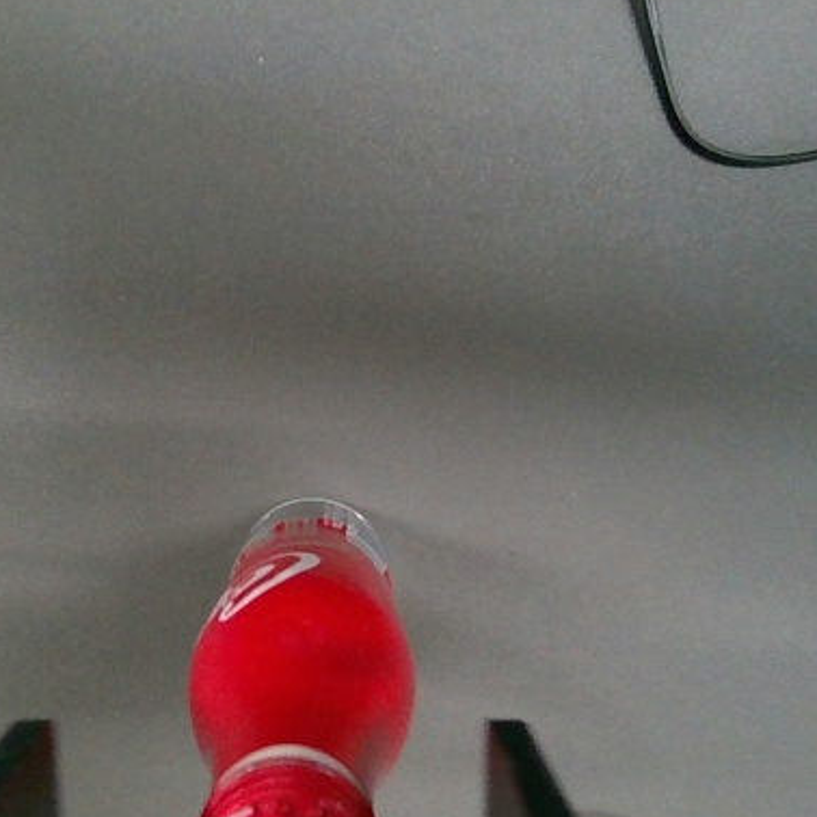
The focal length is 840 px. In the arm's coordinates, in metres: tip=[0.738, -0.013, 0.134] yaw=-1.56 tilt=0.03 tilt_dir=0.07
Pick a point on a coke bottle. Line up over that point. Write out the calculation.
Coke bottle: at (299, 690)
Where the gripper would land: (260, 744)
Offset right in the image ≈ 0.007 m
Offset up in the image ≈ 0.012 m
Image right, in the arm's axes = (cos(yaw), sin(yaw)) = (cos(-1.56), sin(-1.56)) = (0.011, -1.000)
Image up, in the arm's axes = (-sin(yaw), cos(yaw)) = (1.000, 0.011)
Move = offset right * image right + offset up * image up = 0.007 * (0.011, -1.000) + 0.012 * (1.000, 0.011) = (0.012, -0.007) m
Goal = tip + move = (0.738, -0.013) + (0.012, -0.007) = (0.750, -0.020) m
Length of the move = sqrt(0.012^2 + (-0.007)^2) = 0.014 m
Lined up already (within 0.02 m)? 0.014 < 0.02, so yes
